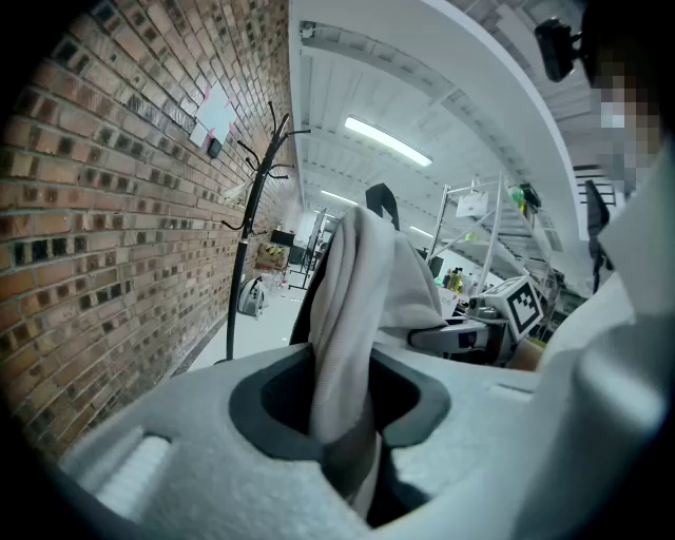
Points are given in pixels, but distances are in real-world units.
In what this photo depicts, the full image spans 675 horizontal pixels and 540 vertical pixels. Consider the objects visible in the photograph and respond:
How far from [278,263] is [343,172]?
2997 mm

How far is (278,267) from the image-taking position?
7.561 feet

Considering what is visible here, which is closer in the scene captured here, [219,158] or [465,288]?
[219,158]

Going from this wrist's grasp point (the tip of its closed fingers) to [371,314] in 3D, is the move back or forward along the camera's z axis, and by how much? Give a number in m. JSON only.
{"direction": "back", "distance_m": 0.027}

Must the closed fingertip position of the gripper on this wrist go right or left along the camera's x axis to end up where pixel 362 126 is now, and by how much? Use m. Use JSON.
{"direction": "right", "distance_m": 0.275}

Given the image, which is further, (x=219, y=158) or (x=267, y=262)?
(x=267, y=262)

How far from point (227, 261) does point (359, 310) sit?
1.54m

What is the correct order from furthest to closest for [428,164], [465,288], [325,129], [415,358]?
[325,129], [428,164], [465,288], [415,358]

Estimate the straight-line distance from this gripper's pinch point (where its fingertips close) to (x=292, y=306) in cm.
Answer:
244.8

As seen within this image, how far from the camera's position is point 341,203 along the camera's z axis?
4579 millimetres

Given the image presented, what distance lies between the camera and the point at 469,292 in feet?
3.60

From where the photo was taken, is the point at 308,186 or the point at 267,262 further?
the point at 308,186

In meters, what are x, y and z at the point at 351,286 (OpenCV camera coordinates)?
(0.008, 0.010, 0.085)

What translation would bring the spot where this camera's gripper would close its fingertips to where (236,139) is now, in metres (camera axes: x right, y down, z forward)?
(-0.654, -0.881, 0.646)

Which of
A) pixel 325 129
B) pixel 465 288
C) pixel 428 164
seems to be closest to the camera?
pixel 465 288

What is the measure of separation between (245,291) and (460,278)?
2182mm

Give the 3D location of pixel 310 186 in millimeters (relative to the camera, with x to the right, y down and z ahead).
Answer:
(-793, -2450, 4411)

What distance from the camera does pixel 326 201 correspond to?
14.969ft

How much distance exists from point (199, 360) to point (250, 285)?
979 millimetres

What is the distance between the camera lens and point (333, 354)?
0.244 ft

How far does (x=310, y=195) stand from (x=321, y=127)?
94.68 inches

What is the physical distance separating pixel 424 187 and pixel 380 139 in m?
2.06

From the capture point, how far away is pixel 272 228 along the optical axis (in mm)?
2661

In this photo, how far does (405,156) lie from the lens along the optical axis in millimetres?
2314

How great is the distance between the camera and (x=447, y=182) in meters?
2.52

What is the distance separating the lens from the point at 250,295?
1.72 metres

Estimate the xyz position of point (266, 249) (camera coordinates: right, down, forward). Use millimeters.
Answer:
(-1030, -272, 2193)
